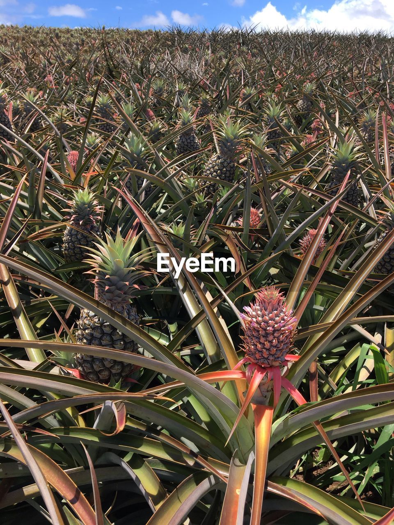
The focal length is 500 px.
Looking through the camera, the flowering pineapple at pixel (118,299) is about 864 millimeters away.
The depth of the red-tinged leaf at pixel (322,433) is 712 millimeters.
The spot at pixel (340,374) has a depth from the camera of 1068 millimeters.
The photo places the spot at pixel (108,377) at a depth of 880 millimeters.
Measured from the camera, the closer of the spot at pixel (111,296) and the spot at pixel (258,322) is the spot at pixel (258,322).
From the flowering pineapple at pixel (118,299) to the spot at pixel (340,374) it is 520 millimeters.
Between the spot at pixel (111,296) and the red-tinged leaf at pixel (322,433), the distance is 406 millimeters.
